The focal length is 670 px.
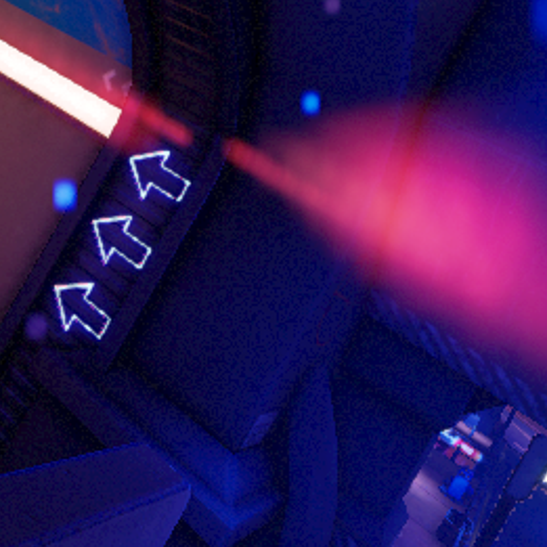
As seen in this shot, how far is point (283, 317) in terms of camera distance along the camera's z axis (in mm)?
11269

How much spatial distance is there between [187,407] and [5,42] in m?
9.30

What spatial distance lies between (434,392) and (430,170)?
15.2ft

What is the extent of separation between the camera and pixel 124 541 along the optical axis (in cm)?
248

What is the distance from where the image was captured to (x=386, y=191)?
10966 millimetres

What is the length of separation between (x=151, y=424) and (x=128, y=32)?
7102mm

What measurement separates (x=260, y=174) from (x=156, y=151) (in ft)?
7.32

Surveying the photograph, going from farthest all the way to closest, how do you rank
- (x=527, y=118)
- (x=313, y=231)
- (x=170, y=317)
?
(x=170, y=317)
(x=313, y=231)
(x=527, y=118)

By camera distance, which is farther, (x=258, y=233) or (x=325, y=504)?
(x=325, y=504)

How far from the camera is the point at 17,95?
14.0 meters

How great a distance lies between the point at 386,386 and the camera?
14004 mm

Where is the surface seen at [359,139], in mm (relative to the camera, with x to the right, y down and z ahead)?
(1291, -2105, 10248)

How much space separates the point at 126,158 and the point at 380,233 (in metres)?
4.91

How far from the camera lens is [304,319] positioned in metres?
11.1

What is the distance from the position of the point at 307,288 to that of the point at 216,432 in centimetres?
275

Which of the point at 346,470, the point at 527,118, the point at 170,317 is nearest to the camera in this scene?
the point at 527,118

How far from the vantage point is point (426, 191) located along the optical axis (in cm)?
1133

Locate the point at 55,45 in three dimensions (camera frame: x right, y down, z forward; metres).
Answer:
(-4.65, -4.86, 13.28)

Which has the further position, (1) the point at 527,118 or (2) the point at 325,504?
(2) the point at 325,504

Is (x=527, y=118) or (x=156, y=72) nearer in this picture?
(x=527, y=118)

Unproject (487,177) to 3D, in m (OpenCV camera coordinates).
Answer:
(3.21, -1.55, 10.49)

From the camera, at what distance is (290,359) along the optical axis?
11266 millimetres

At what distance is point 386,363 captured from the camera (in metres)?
14.0
